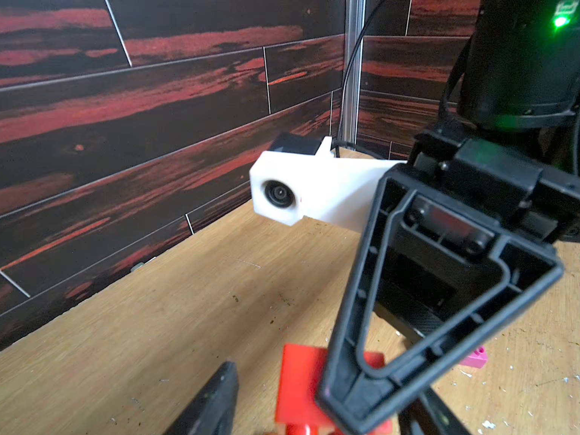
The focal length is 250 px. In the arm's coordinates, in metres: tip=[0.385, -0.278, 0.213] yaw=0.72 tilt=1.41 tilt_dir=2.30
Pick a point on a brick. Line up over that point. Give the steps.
Brick: pixel (297, 387)
Going straight down, the gripper lands at: (310, 372)
Offset right in the picture ~ -0.004 m
Offset up in the picture ~ -0.009 m
Picture right, in the arm's axes = (cos(yaw), sin(yaw)) = (cos(0.72), sin(0.72)) = (0.752, 0.659)
Picture up, in the arm's axes = (-sin(yaw), cos(yaw)) = (-0.659, 0.752)
Move = offset right * picture right + offset up * picture up = -0.004 * (0.752, 0.659) + (-0.009) * (-0.659, 0.752) = (0.003, -0.009) m
New position = tip + move = (0.385, -0.278) + (0.003, -0.009) = (0.388, -0.287) m
Length of the move = sqrt(0.003**2 + (-0.009)**2) = 0.009 m
Lined up to begin with (within 0.02 m)? 0.009 < 0.02, so yes
